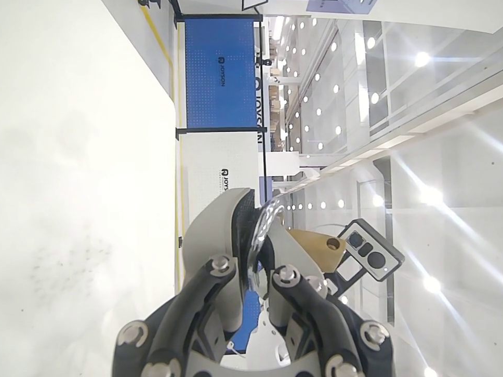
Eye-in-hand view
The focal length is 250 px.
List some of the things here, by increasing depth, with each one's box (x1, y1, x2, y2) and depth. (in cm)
blue pegboard panel: [185, 19, 256, 128]; 304.7 cm
white partition panel: [180, 132, 260, 225]; 321.9 cm

